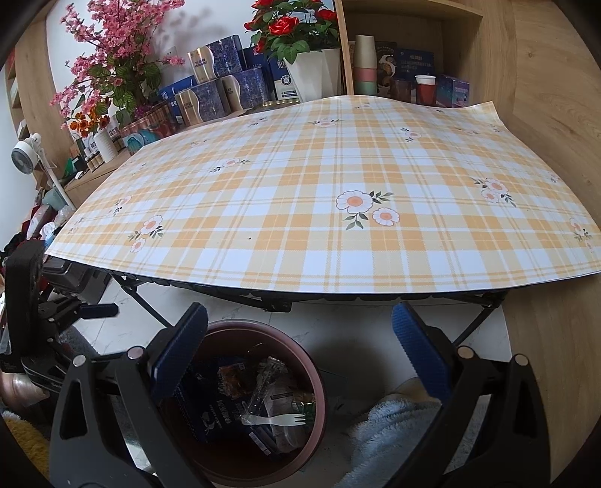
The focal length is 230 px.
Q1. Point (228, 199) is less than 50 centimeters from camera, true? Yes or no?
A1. Yes.

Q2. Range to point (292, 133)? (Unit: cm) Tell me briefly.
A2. Depth: 41.0 centimeters.

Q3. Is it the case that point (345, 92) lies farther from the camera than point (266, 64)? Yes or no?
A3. No.

